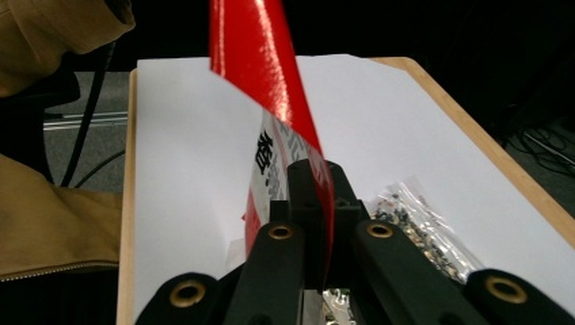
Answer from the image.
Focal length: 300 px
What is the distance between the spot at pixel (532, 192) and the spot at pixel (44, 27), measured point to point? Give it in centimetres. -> 66.7 centimetres
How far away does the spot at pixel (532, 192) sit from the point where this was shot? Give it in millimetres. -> 438 millimetres
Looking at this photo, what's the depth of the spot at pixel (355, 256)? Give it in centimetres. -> 7.0 centimetres
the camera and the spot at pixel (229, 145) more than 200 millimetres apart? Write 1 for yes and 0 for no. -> 1
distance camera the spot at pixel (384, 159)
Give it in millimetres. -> 426 millimetres
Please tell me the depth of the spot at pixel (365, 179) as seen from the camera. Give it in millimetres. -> 394 millimetres
